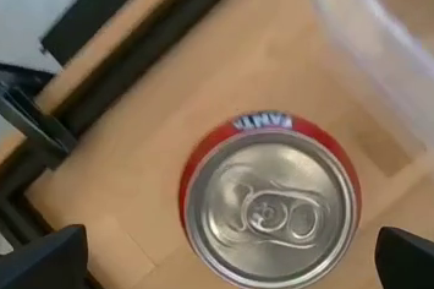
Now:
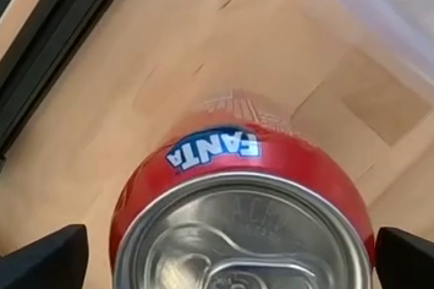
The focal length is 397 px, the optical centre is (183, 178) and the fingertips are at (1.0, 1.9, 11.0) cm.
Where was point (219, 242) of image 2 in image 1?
[259, 178]
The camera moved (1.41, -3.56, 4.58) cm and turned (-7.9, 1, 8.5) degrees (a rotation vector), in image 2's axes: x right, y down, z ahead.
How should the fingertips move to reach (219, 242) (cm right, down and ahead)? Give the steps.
Match in image 1: (259, 178)
Lens distortion: small
Corrected for the turn = (259, 178) rotated by (7.9, -1, -8.5) degrees = (248, 112)
Shift in y = 112 - 242 = -130 px
Pixels from centre = 112 - 178 = -66 px
Depth = (focal length * move down - pixels from centre * move ahead) / shift = (397 * (-3.56) - (-66) * 4.58) / (-130) = (-1413.32 - (-302.28)) / (-130) = -1111.04 / (-130) = 8.5 cm
Right of the camera = (x - centre x) * depth / focal length = (219 - 183) * 8.5 / 397 = 0.8 cm
Down from the camera = (y - centre y) * depth / focal length = (242 - 178) * 8.5 / 397 = 1.4 cm
From the fingertips = (right, down, depth) - fingertips = (0.8, 1.4, 8.5) - (1.0, 1.9, 11.0) = (-0.2, -0.5, -2.5) cm
Between the fingers? maybe
